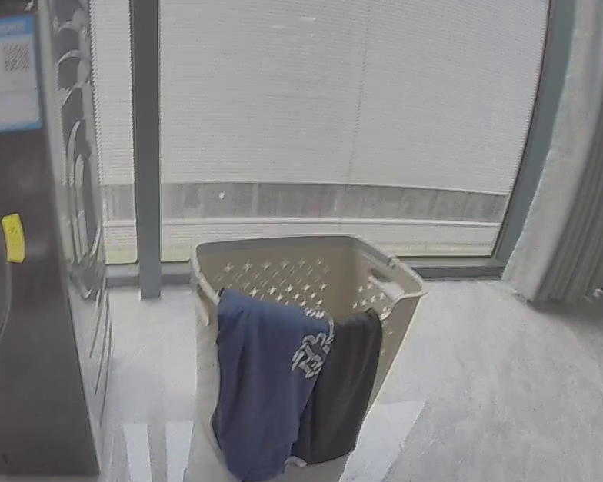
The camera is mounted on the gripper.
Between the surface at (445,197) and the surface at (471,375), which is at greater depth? The surface at (445,197), I'd say.
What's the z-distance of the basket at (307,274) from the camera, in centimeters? I'd say 86 cm.
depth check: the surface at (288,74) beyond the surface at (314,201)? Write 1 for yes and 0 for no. 0
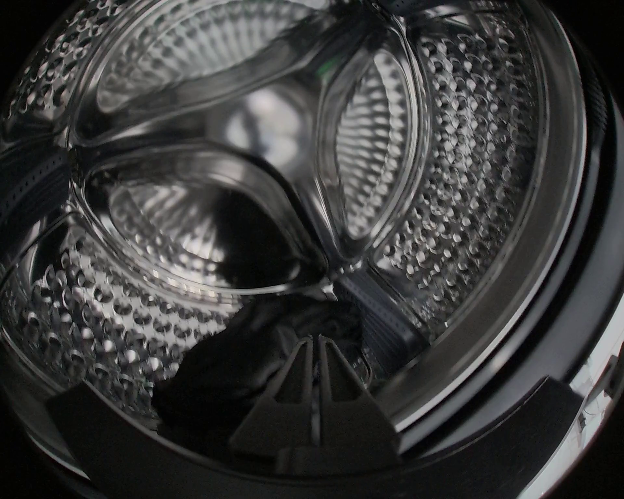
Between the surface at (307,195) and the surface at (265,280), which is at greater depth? The surface at (265,280), I'd say.
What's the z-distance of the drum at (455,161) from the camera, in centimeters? I'd say 18 cm.
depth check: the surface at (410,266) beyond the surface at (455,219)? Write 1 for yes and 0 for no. 1
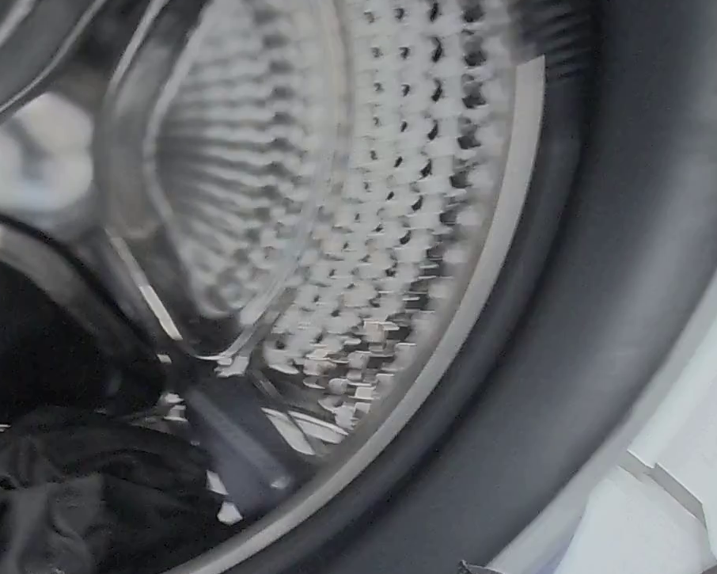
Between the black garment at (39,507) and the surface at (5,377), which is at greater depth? The surface at (5,377), I'd say.
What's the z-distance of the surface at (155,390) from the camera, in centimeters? I'd say 33 cm.
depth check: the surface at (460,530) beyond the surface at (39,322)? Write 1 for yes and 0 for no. 0
